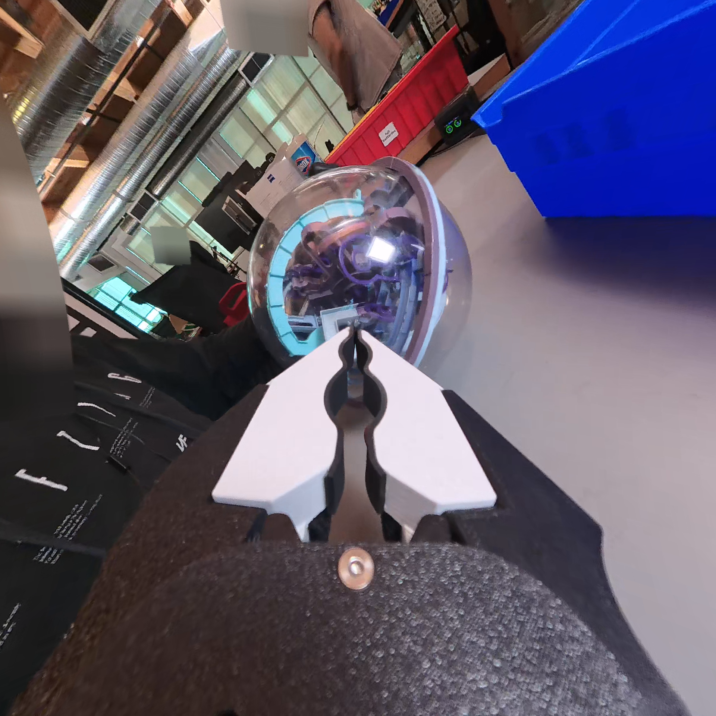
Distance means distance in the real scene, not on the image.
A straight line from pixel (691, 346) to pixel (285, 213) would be 8 in long.
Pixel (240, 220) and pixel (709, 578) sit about 128 in from each other.
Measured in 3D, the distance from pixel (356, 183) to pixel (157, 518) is 7 in.
